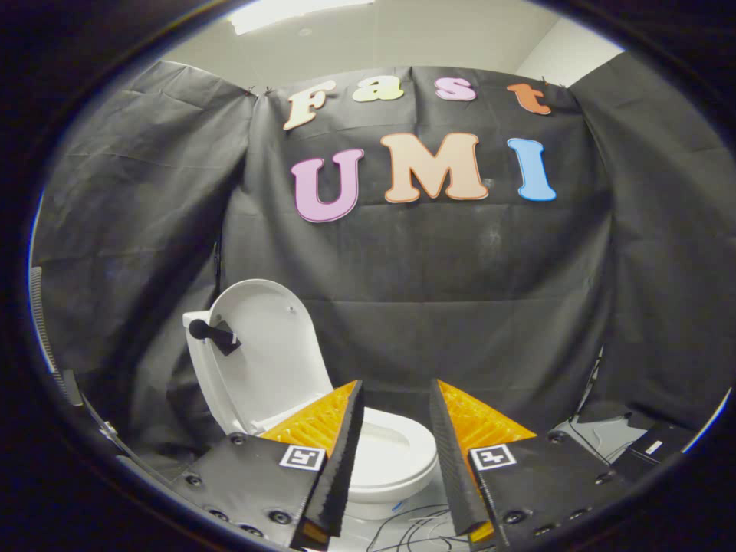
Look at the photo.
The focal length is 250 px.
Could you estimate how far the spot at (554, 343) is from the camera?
69.2 cm

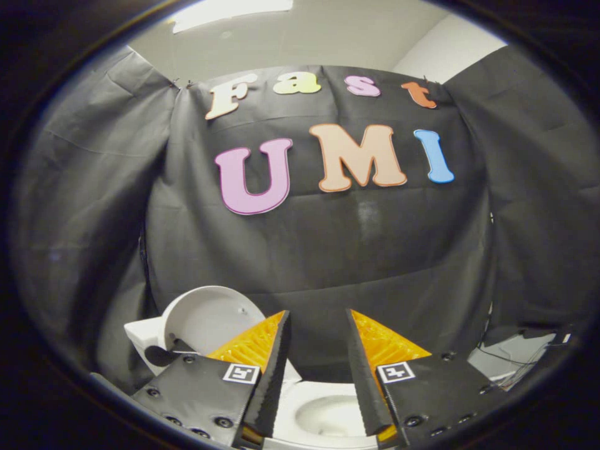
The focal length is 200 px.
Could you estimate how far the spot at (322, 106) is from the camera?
67.5 cm

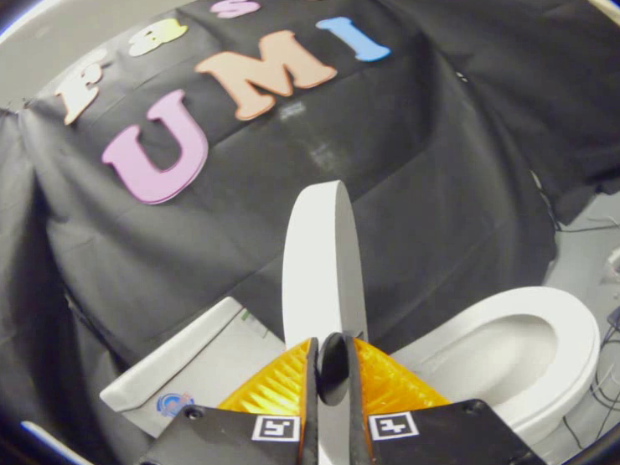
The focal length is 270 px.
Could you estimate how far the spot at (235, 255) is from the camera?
64.6 cm

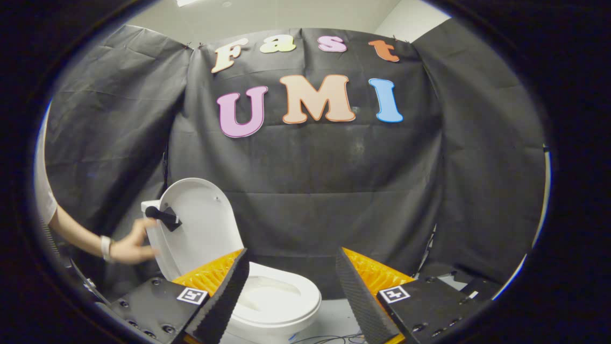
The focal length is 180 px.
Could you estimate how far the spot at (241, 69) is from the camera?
76.0 cm

